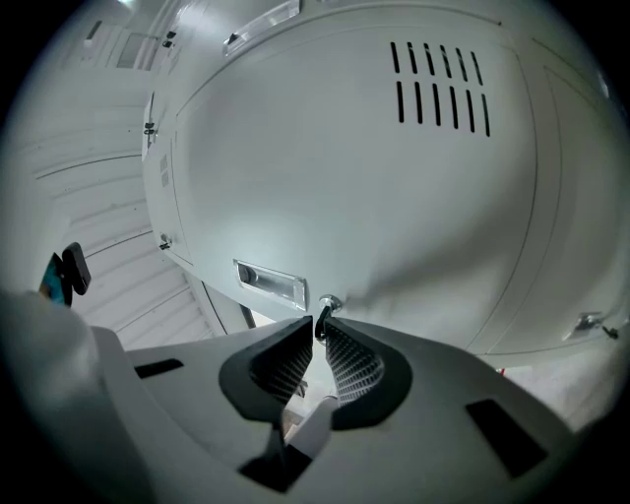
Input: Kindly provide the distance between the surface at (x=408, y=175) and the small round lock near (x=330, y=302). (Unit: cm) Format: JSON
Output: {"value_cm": 11.4}
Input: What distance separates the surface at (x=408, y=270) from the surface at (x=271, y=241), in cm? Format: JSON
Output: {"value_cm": 11.7}
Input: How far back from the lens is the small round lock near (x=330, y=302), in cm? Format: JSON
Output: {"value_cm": 12.9}
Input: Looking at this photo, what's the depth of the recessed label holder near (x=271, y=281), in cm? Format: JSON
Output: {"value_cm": 15.9}
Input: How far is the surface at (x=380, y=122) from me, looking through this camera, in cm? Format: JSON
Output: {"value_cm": 7.0}
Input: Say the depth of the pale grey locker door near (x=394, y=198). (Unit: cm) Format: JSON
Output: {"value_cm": 8.3}
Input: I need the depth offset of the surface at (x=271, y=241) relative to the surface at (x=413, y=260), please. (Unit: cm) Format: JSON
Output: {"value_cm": 4.8}
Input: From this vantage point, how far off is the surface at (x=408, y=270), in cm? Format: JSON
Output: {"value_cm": 9.3}
